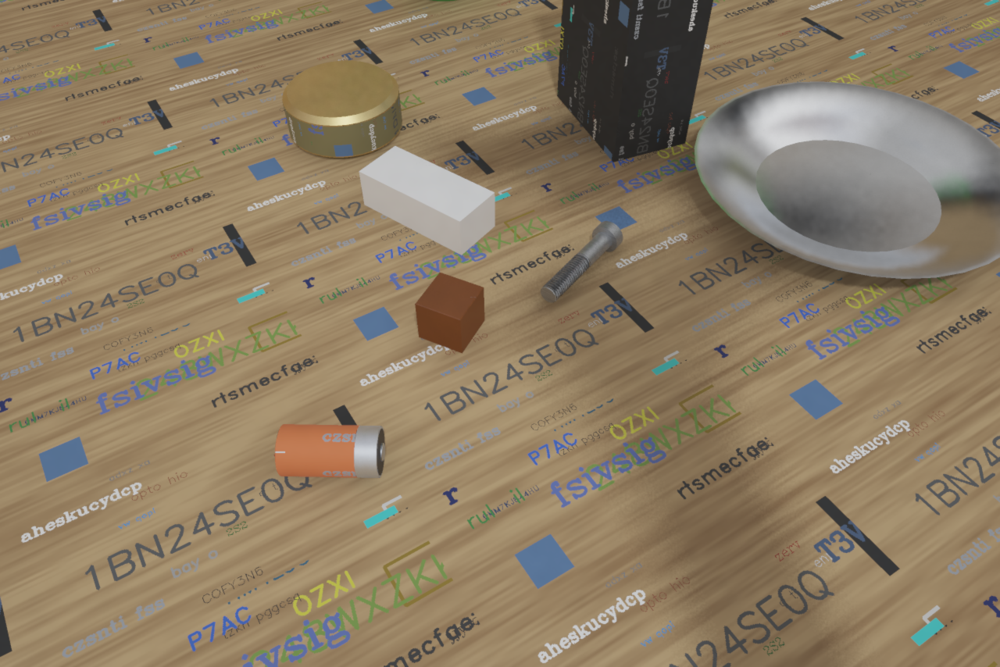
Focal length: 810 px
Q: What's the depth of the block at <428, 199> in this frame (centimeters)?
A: 51.7
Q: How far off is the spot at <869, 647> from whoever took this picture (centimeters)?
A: 35.4
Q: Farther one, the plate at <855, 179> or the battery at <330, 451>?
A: plate
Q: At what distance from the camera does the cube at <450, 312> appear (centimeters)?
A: 45.0
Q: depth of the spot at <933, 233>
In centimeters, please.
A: 52.8
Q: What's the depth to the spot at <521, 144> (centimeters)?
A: 60.4
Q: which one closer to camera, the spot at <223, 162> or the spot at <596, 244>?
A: spot at <596, 244>
